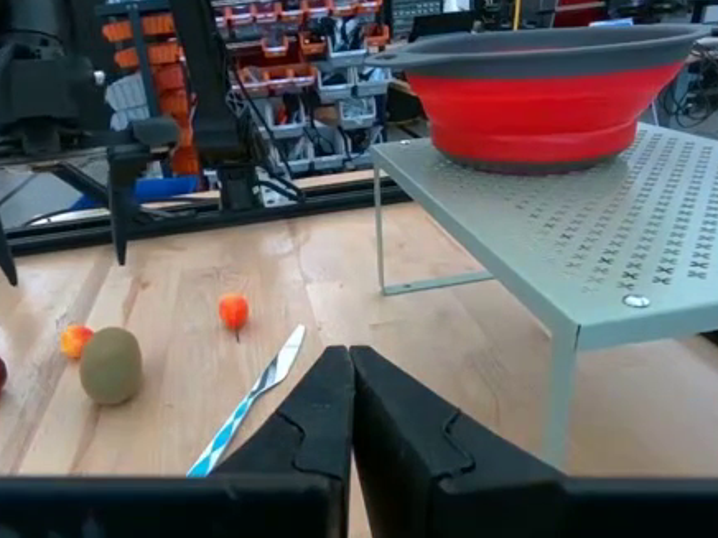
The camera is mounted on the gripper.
Q: distance camera the surface at (158, 88)
In inches, please.
A: 102.6 inches
Q: Can you estimate how far the surface at (644, 334) is from the surface at (279, 115)? In inches, please.
A: 91.0 inches
Q: camera to the surface at (483, 186) distance pls
In inches, please.
A: 14.3 inches
Q: From where this photo was taken, how far away is the surface at (259, 84)? In inches, please.
A: 89.1 inches
Q: camera to the surface at (50, 417) distance pls
In inches, please.
A: 15.5 inches
Q: how far behind the surface at (644, 334), depth-wise, is the surface at (279, 115)? In inches, please.
A: 84.5 inches
